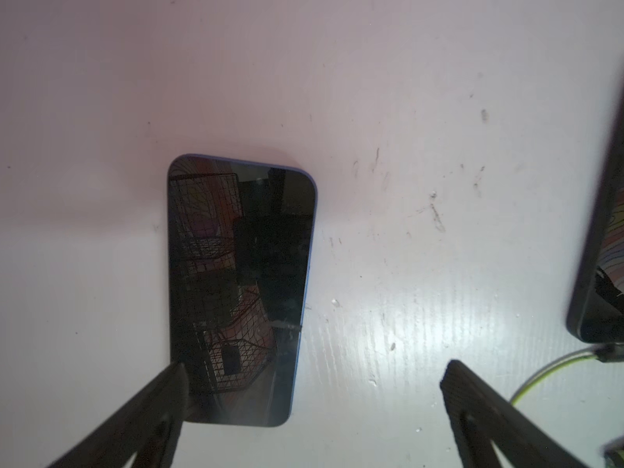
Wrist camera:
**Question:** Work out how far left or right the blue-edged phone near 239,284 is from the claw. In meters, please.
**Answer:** left 0.038 meters

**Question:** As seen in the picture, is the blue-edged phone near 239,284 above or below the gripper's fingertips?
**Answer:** above

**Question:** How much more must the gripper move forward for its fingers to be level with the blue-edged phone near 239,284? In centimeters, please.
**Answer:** 4.7 centimeters

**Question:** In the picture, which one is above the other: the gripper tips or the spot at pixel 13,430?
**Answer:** the gripper tips

